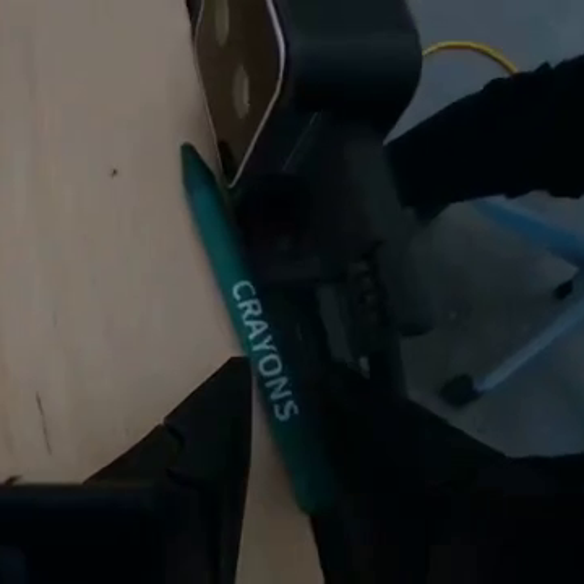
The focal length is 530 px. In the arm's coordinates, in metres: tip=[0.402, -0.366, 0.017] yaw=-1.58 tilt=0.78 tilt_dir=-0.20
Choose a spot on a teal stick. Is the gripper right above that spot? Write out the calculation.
Teal stick: at (287, 414)
Where the gripper would land: (294, 389)
Offset right in the image ≈ -0.001 m
Offset up in the image ≈ -0.005 m
Image right, in the arm's axes = (cos(yaw), sin(yaw)) = (cos(-1.58), sin(-1.58)) = (-0.009, -1.000)
Image up, in the arm's axes = (-sin(yaw), cos(yaw)) = (1.000, -0.009)
Move = offset right × image right + offset up × image up = -0.001 × (-0.009, -1.000) + (-0.005) × (1.000, -0.009) = (-0.005, 0.001) m
New position = tip + move = (0.402, -0.366) + (-0.005, 0.001) = (0.397, -0.365) m
Length of the move = √((-0.005)² + 0.001²) = 0.005 m
Lined up (within 0.02 m)? 0.005 < 0.02, so yes
